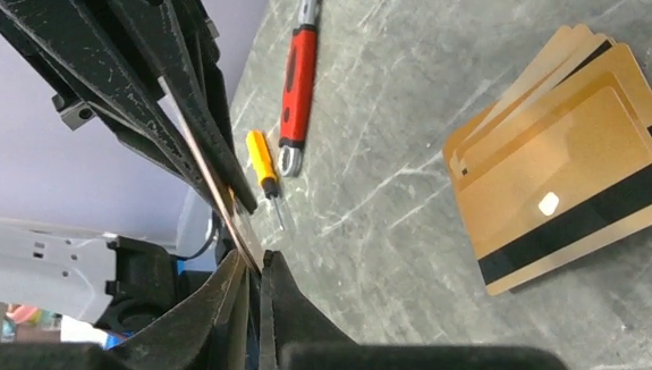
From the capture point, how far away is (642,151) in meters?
0.18

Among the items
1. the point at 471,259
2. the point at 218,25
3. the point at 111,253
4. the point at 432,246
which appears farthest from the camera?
the point at 218,25

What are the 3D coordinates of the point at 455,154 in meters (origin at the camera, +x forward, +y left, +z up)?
(0.271, -0.068, 0.016)

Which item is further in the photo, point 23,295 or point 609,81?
point 23,295

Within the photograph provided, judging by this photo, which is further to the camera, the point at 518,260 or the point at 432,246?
the point at 432,246

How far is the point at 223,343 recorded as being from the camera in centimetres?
8.5

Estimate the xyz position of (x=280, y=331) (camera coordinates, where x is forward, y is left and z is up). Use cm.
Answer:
(8.3, 0.8, -2.5)

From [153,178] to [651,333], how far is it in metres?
0.69

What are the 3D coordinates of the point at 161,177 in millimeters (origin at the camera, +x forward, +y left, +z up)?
(754, 260, 12)

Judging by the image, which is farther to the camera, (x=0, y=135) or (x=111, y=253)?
(x=0, y=135)

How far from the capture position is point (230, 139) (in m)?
0.20

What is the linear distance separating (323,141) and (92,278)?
235mm

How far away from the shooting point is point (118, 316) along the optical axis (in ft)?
1.40

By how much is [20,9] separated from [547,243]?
210mm

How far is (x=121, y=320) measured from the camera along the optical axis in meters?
0.43

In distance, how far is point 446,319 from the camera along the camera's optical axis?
0.27m

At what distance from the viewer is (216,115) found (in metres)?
0.20

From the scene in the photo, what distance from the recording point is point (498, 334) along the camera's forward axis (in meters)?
0.24

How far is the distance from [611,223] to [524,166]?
0.04 metres

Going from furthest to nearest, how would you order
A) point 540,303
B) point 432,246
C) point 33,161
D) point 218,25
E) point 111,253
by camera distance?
1. point 33,161
2. point 218,25
3. point 111,253
4. point 432,246
5. point 540,303

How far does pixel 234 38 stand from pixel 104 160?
0.27 m

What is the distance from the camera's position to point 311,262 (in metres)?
0.41

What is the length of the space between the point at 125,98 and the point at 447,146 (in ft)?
0.59
